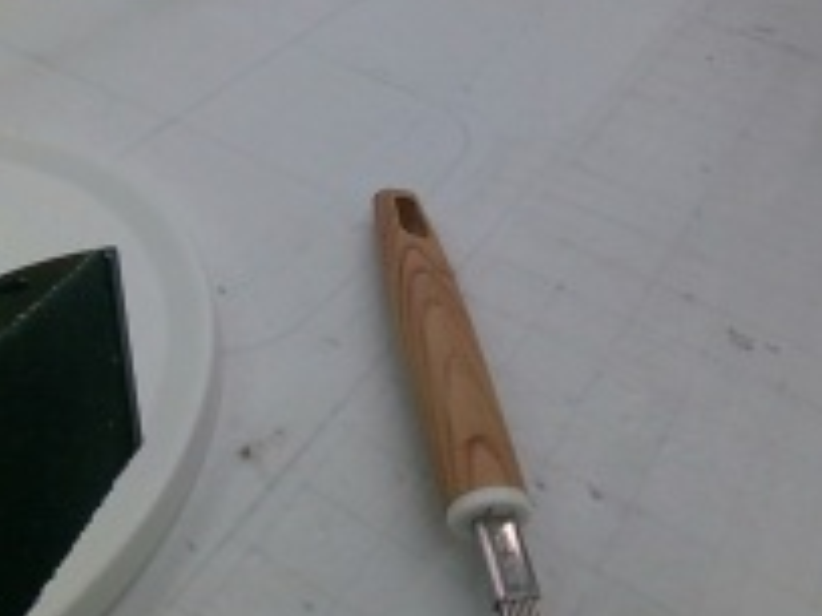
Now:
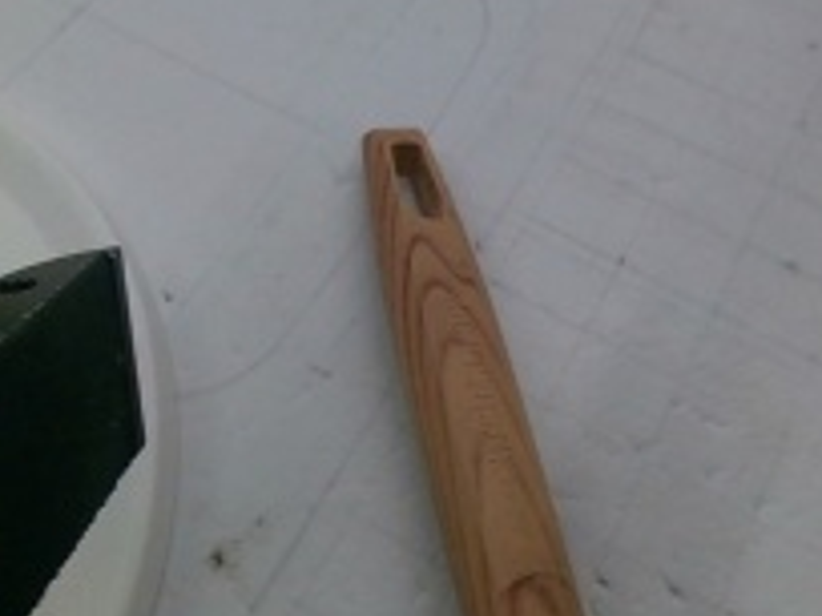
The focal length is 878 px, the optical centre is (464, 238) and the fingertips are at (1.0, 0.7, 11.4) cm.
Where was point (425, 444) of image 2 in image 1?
[409, 375]
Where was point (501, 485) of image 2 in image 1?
[463, 382]
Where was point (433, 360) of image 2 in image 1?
[418, 313]
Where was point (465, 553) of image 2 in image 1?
[434, 424]
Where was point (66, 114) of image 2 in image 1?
[159, 179]
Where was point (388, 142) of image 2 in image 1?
[392, 196]
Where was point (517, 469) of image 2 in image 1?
[475, 376]
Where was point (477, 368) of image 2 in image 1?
[450, 319]
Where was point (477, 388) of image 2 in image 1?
[449, 329]
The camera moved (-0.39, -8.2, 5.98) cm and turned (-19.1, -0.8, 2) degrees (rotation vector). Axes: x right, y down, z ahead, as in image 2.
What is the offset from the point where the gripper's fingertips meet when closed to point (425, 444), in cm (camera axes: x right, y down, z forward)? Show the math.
In image 1: (409, 375)
Lens distortion: small
Corrected for the turn = (409, 375) rotated by (19.1, 0.8, -2) degrees = (421, 81)
Parallax in y = 81 - 444 = -363 px
Pixels from centre = 81 - 238 = -157 px
Depth = (focal length * move down - pixels from centre * move ahead) / parallax = (878 * (-8.2) - (-157) * 5.98) / (-363) = (-7199.6 - (-938.86)) / (-363) = -6260.74 / (-363) = 17.2 cm
Right of the camera = (x - centre x) * depth / focal length = (425 - 464) * 17.2 / 878 = -0.8 cm
Down from the camera = (y - centre y) * depth / focal length = (444 - 238) * 17.2 / 878 = 4.0 cm
From the fingertips = (right, down, depth) - fingertips = (-0.8, 4.0, 17.2) - (1.0, 0.7, 11.4) = (-1.8, 3.3, 5.8) cm
Is that point where the fingertips would close? no
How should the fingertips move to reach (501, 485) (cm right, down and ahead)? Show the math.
In image 1: (463, 382)
Lens distortion: small
Corrected for the turn = (463, 382) rotated by (19.1, 0.8, -2) degrees = (475, 86)
Parallax in y = 86 - 485 = -399 px
Pixels from centre = 86 - 238 = -152 px
Depth = (focal length * move down - pixels from centre * move ahead) / parallax = (878 * (-8.2) - (-152) * 5.98) / (-399) = (-7199.6 - (-908.96)) / (-399) = -6290.64 / (-399) = 15.8 cm
Right of the camera = (x - centre x) * depth / focal length = (501 - 464) * 15.8 / 878 = 0.7 cm
Down from the camera = (y - centre y) * depth / focal length = (485 - 238) * 15.8 / 878 = 4.4 cm
From the fingertips = (right, down, depth) - fingertips = (0.7, 4.4, 15.8) - (1.0, 0.7, 11.4) = (-0.3, 3.7, 4.4) cm
Is that point where the fingertips would close? no
